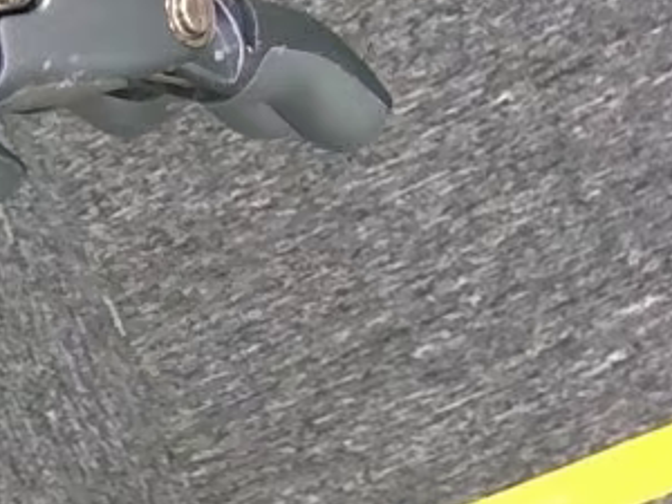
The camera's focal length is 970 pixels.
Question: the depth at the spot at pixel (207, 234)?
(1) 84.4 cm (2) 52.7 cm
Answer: 2

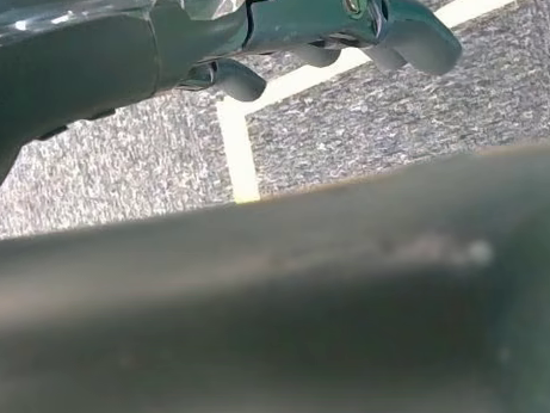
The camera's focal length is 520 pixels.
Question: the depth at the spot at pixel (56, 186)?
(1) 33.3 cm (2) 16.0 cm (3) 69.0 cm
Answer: 3

